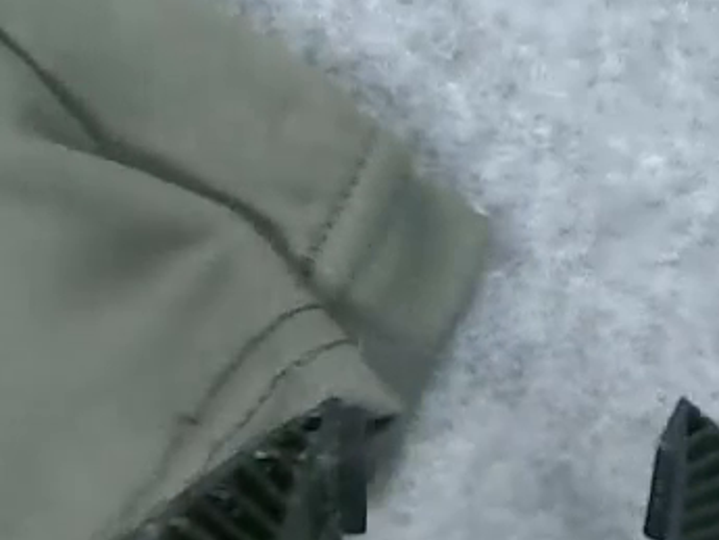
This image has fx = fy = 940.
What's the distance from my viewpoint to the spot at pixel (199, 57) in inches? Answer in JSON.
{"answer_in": 6.0}
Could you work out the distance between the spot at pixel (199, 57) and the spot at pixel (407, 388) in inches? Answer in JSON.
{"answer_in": 2.5}
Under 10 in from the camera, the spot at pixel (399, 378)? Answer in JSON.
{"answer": true}
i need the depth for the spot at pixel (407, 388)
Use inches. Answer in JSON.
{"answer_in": 6.4}
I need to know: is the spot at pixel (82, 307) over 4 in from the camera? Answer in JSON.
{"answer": true}
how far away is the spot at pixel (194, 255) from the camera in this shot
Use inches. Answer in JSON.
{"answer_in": 6.1}
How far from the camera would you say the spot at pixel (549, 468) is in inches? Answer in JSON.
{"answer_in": 6.6}
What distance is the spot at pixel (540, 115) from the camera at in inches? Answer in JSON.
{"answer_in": 6.1}
